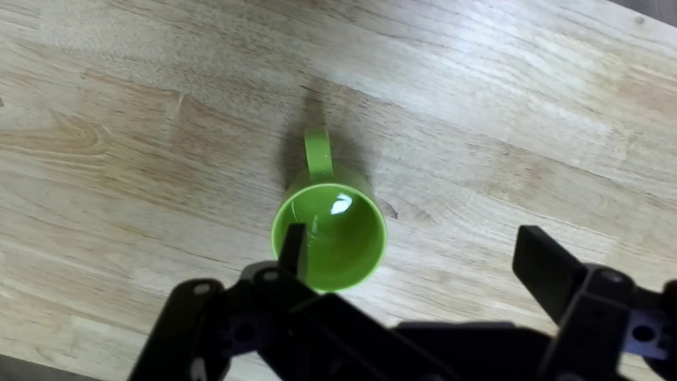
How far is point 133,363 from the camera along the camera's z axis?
42.0 centimetres

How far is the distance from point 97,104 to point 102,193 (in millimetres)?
84

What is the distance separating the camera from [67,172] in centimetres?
36.3

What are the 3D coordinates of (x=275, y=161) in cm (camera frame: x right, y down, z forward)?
(-6.1, -2.9, 36.3)

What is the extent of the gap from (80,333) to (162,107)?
26.0 centimetres

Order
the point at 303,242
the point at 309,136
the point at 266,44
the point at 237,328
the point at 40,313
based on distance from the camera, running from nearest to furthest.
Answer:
the point at 237,328 → the point at 303,242 → the point at 309,136 → the point at 266,44 → the point at 40,313

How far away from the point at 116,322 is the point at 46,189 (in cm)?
15.0

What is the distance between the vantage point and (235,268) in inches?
15.40

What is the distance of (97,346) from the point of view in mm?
414

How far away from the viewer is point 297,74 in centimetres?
34.3

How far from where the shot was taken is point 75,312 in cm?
40.3

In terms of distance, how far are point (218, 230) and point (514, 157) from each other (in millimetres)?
293

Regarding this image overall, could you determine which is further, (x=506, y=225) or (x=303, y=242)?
(x=506, y=225)

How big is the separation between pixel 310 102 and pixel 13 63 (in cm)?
25.9

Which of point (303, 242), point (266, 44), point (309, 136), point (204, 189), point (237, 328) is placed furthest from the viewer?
point (204, 189)

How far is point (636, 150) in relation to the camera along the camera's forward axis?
36.6cm

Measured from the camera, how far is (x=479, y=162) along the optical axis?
14.42 inches

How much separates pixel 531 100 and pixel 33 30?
0.439 meters

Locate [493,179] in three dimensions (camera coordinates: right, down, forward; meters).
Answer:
(0.146, -0.013, 0.371)

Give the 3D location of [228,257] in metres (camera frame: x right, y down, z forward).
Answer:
(-0.112, 0.065, 0.388)

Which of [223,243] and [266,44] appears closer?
[266,44]

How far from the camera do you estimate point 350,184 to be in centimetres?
27.9

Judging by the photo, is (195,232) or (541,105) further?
(195,232)
